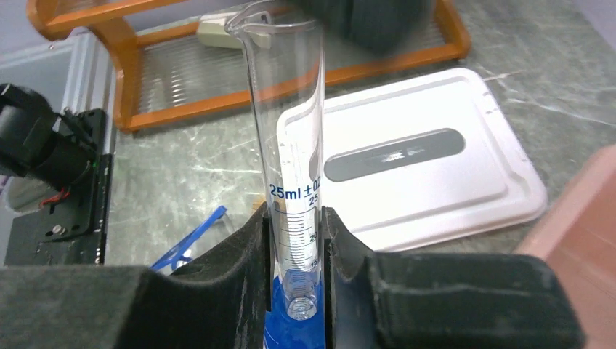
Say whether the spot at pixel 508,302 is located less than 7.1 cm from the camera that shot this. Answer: yes
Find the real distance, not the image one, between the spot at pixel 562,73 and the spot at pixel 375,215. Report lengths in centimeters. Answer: 32 cm
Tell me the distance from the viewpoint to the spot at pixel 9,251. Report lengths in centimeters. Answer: 40 cm
